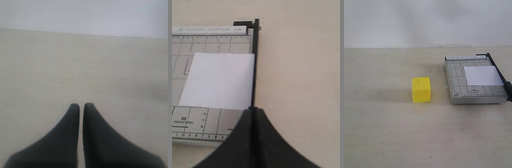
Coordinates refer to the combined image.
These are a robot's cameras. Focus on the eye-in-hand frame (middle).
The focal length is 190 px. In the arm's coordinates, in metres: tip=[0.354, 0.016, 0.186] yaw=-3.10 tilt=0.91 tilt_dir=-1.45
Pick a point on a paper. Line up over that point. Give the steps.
Paper: at (218, 80)
Spot straight below the gripper: (264, 160)
Offset right in the image ~ -0.075 m
Offset up in the image ~ 0.123 m
Image right, in the arm's axes = (cos(yaw), sin(yaw)) = (cos(-3.10), sin(-3.10)) = (-0.999, -0.042)
Image up, in the arm's axes = (-sin(yaw), cos(yaw)) = (0.042, -0.999)
Move = offset right * image right + offset up * image up = -0.075 * (-0.999, -0.042) + 0.123 * (0.042, -0.999) = (0.080, -0.120) m
Target = tip + move = (0.354, 0.016) + (0.080, -0.120) = (0.434, -0.104) m
Length of the move = sqrt(0.080**2 + (-0.120)**2) = 0.144 m
Lined up to begin with (within 0.02 m)? 0.144 >= 0.02, so no
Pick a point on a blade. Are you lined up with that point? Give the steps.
Blade: at (255, 61)
Spot straight below the gripper: (264, 160)
Offset right in the image ~ -0.010 m
Offset up in the image ~ 0.160 m
Image right, in the arm's axes = (cos(yaw), sin(yaw)) = (cos(-3.10), sin(-3.10)) = (-0.999, -0.042)
Image up, in the arm's axes = (-sin(yaw), cos(yaw)) = (0.042, -0.999)
Move = offset right * image right + offset up * image up = -0.010 * (-0.999, -0.042) + 0.160 * (0.042, -0.999) = (0.017, -0.159) m
Target = tip + move = (0.354, 0.016) + (0.017, -0.159) = (0.371, -0.143) m
Length of the move = sqrt(0.017**2 + (-0.159)**2) = 0.160 m
Lined up (within 0.02 m)? 0.160 >= 0.02, so no
